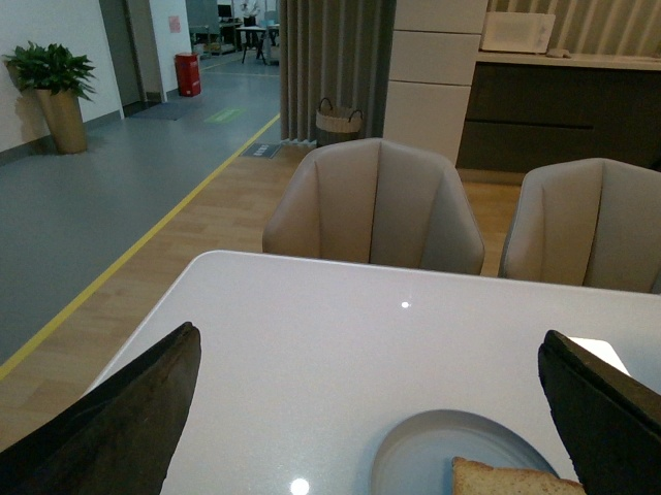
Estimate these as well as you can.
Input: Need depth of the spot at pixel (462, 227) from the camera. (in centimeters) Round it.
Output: 86
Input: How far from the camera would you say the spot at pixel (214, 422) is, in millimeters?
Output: 493
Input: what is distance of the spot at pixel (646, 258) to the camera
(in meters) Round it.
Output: 0.87
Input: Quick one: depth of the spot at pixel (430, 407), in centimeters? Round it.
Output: 51
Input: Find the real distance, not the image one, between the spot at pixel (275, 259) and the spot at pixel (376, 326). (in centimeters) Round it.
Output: 28
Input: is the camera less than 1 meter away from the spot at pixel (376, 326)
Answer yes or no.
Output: yes
